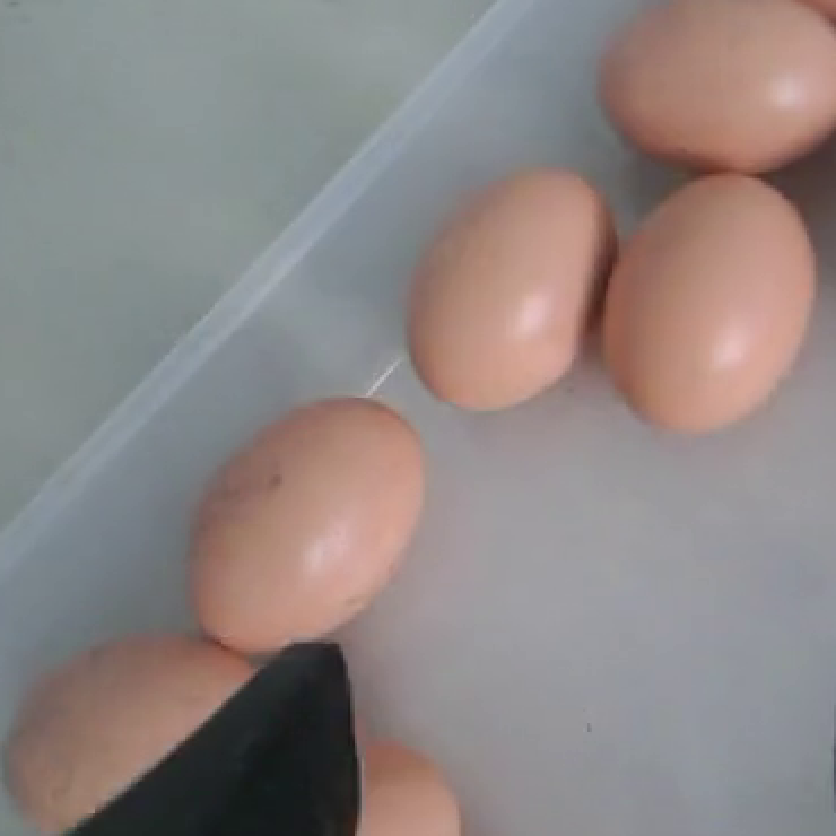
The brown egg at pixel (730, 77) lies ahead of the gripper tips, along the gripper axis, by 150 millimetres.
The straight-line distance between the gripper tips and the neighbour egg at pixel (710, 292) is 118 millimetres.
To point right at the brown egg at pixel (730, 77), I need to shift 33 millimetres right and 56 millimetres up.
